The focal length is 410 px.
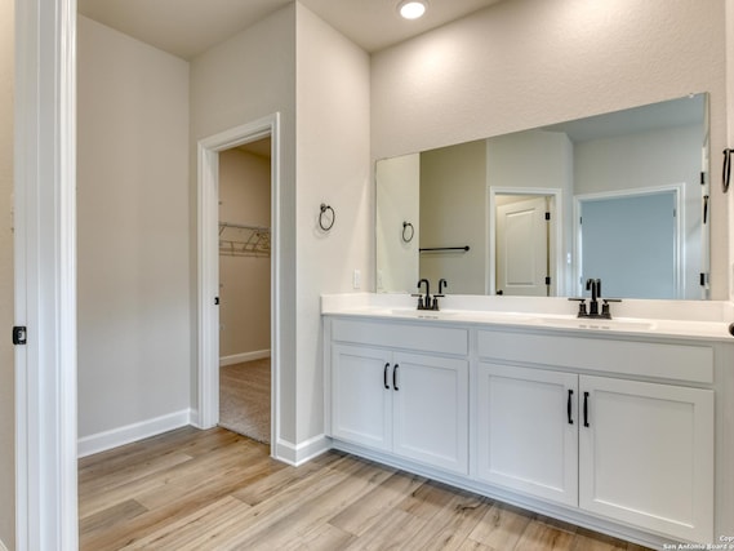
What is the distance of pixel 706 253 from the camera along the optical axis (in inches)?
73.7

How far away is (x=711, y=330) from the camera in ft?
5.25

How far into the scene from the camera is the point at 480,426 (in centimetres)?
198

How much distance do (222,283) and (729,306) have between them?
14.7ft

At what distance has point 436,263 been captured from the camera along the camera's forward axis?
2704mm

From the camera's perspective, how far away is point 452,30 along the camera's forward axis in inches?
102

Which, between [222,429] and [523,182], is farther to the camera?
[222,429]

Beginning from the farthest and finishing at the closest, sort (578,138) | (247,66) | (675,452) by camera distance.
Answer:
1. (247,66)
2. (578,138)
3. (675,452)

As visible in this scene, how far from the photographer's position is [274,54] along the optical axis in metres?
2.51

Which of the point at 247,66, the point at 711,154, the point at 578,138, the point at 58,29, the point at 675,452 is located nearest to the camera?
the point at 58,29

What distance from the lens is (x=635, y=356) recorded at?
162 centimetres

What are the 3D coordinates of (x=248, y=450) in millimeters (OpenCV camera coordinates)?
(-753, 1110, 2571)

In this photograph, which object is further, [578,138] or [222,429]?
[222,429]

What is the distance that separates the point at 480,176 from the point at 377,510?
6.39 ft

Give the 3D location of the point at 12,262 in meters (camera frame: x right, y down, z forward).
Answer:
(-1.21, -0.04, 1.38)

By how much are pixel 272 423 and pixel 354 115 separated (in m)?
2.10

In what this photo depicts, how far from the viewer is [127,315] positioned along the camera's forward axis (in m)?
2.71

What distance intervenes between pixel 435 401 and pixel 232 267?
3.55m

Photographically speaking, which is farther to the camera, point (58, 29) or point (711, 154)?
point (711, 154)

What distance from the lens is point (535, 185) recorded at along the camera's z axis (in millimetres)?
2386

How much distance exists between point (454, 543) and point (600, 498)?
63cm

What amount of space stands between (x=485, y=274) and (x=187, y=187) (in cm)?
225

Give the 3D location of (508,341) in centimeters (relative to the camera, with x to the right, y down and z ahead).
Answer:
(66, 31, 192)
